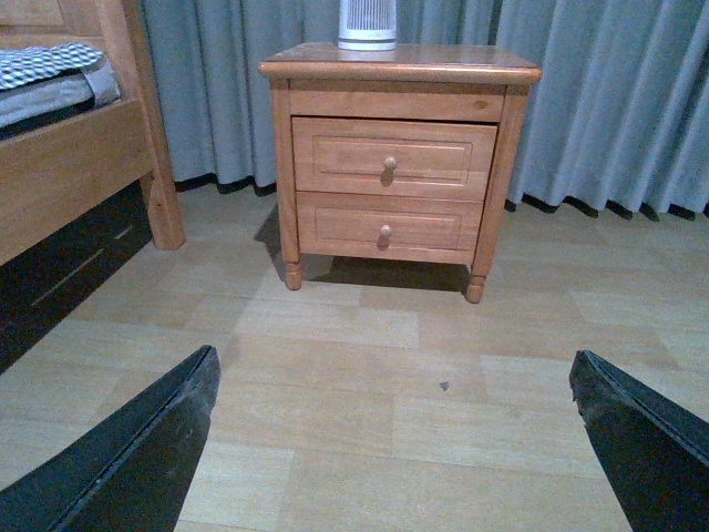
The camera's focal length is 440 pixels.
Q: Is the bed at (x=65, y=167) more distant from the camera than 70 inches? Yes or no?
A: no
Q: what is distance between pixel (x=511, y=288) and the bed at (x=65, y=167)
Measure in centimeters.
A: Around 93.3 centimeters, point to point.
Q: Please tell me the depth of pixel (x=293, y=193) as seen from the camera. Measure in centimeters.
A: That's 87.0 centimeters.
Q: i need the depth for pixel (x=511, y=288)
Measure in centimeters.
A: I'd say 103.9 centimeters.
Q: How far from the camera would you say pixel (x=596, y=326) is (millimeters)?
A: 920 millimeters.
